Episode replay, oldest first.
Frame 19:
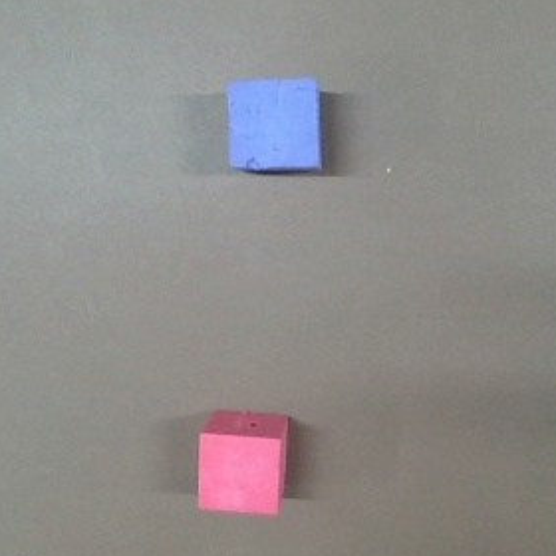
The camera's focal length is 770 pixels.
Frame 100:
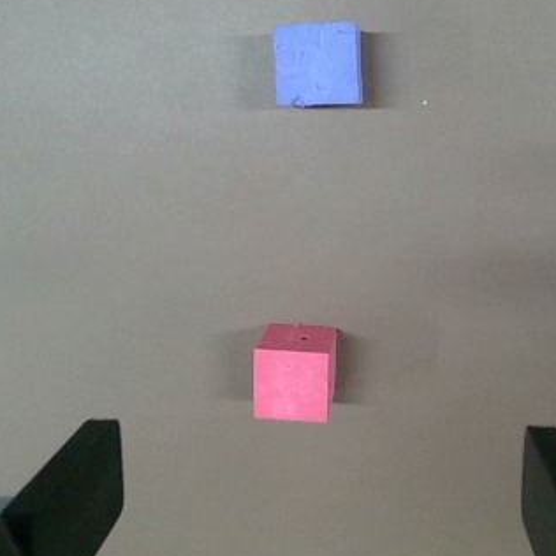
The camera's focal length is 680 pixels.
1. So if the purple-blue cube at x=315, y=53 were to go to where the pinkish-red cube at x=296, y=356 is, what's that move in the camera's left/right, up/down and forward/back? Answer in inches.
left 0.7 inches, down 9.1 inches and forward 1.5 inches
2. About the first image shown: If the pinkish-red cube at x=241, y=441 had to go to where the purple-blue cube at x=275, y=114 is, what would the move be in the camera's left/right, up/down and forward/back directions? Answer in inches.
right 1.0 inches, up 9.0 inches and back 1.6 inches
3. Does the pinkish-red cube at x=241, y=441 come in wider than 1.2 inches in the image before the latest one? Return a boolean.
true
